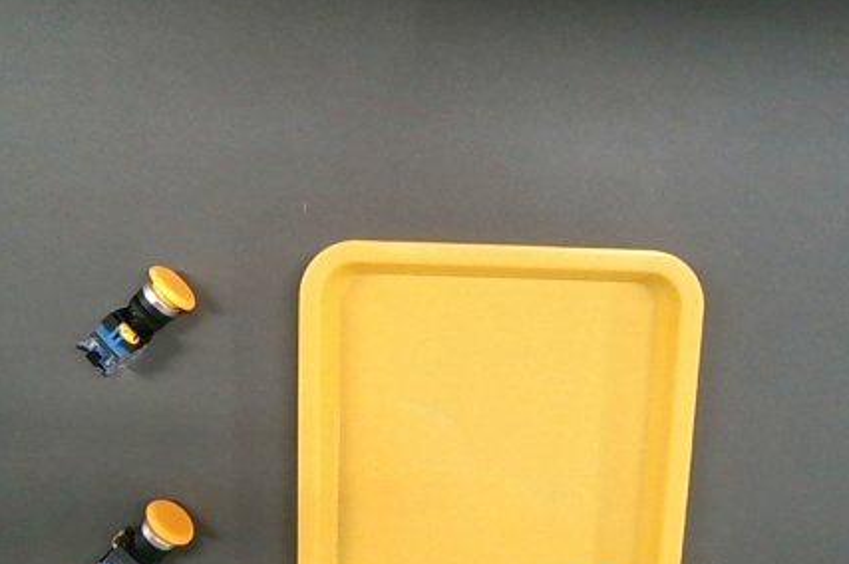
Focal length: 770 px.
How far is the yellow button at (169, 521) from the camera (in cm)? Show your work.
Actual span ≈ 3.9 cm
Opposite edges: (150, 502), (188, 540)
Span in pixels = sqrt((188 - 150)^2 + (540 - 502)^2) = 54 px
Distance from the camera = focal length * actual span / span in pixels = 770 * 3.9 / 54 = 55.6 cm
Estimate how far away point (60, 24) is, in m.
0.523
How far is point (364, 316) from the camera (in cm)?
54.0
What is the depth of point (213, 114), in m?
0.528
